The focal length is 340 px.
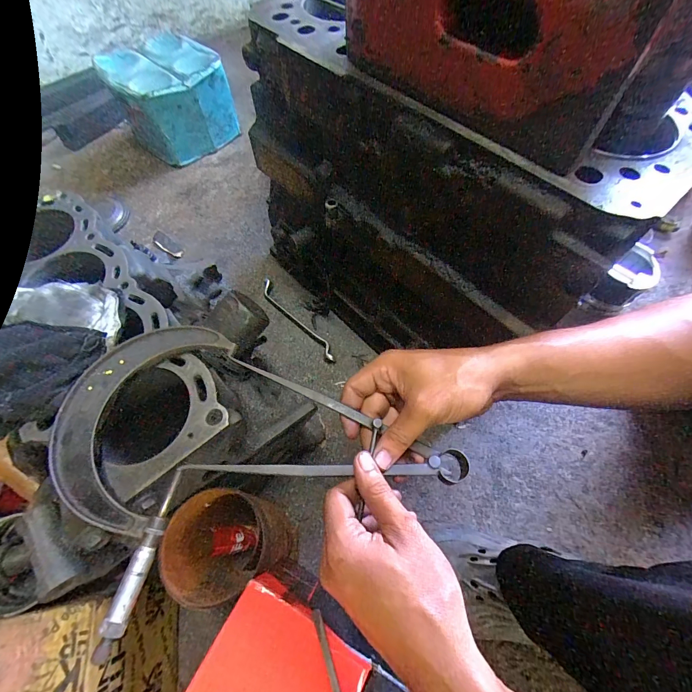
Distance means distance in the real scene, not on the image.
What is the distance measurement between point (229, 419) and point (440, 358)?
0.183m

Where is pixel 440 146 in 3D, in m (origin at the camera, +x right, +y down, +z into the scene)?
(0.085, -0.179, 0.308)

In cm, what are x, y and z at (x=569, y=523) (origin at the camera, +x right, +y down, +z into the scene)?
(32.1, 25.5, 49.4)

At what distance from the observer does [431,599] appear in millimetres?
197

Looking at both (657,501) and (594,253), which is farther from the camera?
(657,501)

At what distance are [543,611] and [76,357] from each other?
0.498 metres

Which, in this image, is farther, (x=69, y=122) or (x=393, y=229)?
(x=69, y=122)

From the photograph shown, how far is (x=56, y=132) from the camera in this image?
2.938 ft

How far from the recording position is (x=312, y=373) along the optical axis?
24.08 inches

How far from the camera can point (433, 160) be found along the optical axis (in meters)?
0.324

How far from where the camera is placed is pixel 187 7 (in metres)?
1.112

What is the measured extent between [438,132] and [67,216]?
43.7 centimetres

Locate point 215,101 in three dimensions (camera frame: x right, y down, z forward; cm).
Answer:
(-31.3, -58.8, 82.6)

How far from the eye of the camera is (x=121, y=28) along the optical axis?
3.396 feet

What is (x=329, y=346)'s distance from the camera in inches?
24.54

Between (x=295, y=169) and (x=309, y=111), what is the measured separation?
102 mm

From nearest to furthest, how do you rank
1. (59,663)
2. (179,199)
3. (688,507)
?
(59,663), (688,507), (179,199)

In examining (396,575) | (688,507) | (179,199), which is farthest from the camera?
(179,199)

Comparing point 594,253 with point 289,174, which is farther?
point 289,174

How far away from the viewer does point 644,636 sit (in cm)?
29.8

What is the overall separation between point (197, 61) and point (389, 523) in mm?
1023

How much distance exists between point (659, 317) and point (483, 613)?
370 millimetres

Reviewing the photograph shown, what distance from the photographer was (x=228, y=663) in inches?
10.55
